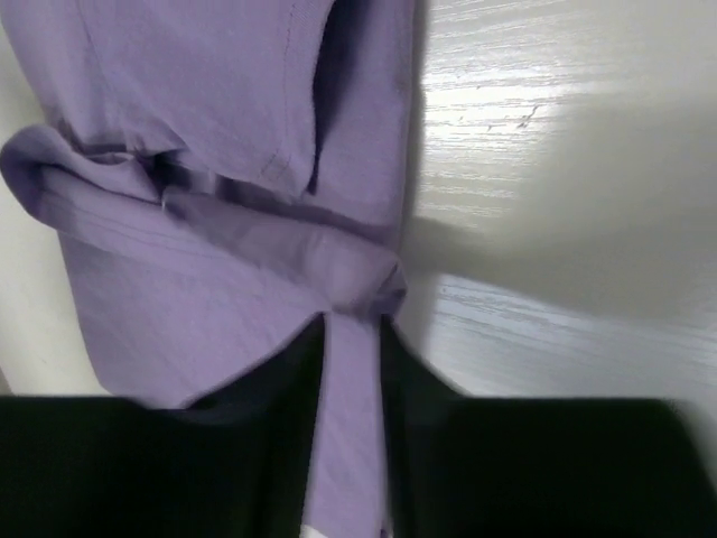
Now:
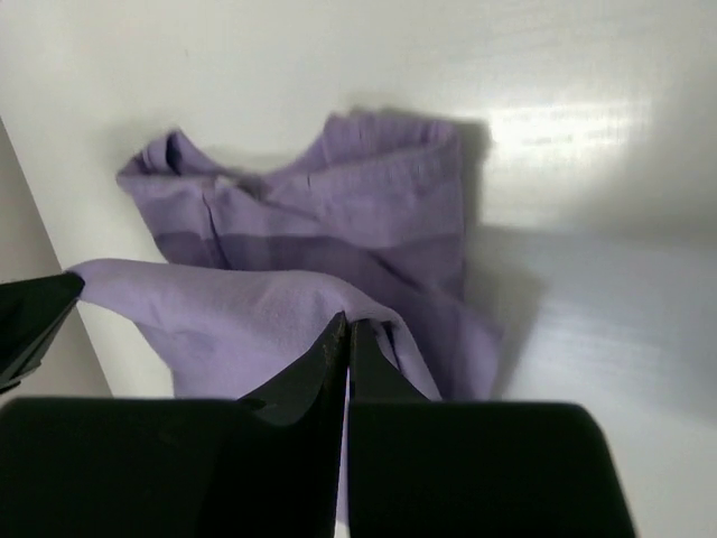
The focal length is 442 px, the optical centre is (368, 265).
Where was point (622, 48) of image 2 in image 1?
out of view
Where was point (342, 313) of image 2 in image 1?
moved
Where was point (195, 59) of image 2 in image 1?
out of view
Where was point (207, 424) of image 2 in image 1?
on the gripper
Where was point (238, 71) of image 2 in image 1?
out of view
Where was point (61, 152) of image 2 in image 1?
out of view
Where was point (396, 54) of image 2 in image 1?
out of view
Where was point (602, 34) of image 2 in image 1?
out of view
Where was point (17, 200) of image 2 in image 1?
out of view
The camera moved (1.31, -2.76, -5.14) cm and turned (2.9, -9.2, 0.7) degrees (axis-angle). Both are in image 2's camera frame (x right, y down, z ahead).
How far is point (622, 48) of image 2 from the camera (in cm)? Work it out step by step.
Match in image 1: out of view, so can't triangulate
Estimated depth ≈ 12.4 cm
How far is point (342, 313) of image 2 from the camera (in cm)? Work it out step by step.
Match in image 1: it moved, so can't triangulate
Estimated depth ≈ 14.8 cm
